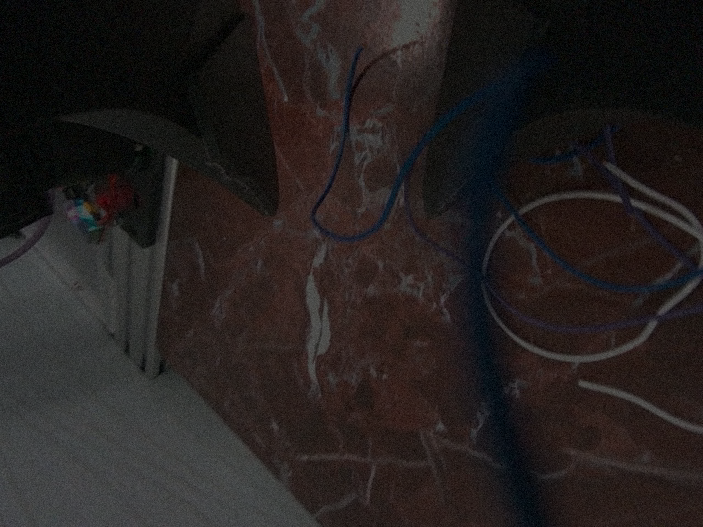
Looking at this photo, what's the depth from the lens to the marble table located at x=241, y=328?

32.1 centimeters

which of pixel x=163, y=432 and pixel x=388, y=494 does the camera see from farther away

pixel x=163, y=432

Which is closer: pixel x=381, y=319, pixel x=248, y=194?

pixel x=248, y=194

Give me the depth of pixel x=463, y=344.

20.8 centimeters

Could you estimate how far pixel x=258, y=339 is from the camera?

31.5 centimeters

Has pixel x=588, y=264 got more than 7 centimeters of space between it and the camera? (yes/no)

yes

